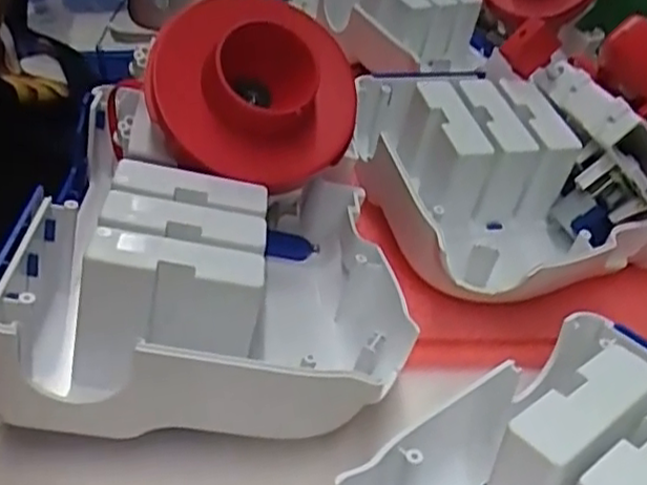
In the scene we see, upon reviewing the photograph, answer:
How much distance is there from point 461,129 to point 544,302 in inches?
3.49

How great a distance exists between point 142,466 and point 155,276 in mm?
67

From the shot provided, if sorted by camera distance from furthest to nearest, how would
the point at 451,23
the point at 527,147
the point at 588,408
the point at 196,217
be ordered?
1. the point at 451,23
2. the point at 527,147
3. the point at 196,217
4. the point at 588,408

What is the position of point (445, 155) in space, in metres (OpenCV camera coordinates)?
(0.058, -0.041, 0.340)

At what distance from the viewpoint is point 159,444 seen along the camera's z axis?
24.8 cm

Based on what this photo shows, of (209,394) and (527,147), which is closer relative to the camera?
(209,394)

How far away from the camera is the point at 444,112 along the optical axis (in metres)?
0.34

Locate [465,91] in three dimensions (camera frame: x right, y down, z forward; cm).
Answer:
(7.2, -7.6, 36.2)

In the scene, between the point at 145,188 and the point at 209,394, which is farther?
the point at 145,188

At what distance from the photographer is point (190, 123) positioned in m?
0.38

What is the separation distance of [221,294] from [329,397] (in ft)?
0.17

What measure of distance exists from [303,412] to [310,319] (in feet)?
0.22

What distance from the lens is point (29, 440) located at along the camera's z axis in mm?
246

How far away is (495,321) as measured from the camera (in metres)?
0.32

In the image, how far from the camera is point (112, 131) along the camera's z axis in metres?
0.32

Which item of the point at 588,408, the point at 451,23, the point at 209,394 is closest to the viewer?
the point at 588,408

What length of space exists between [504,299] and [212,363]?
0.471 ft

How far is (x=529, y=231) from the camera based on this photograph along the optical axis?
371 mm

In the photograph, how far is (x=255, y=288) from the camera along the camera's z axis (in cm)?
24.0

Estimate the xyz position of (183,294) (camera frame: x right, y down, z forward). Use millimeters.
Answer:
(-47, 17, 242)

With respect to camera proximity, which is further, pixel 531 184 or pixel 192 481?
pixel 531 184

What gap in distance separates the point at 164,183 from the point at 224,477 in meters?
0.11

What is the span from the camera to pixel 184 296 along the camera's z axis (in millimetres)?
243
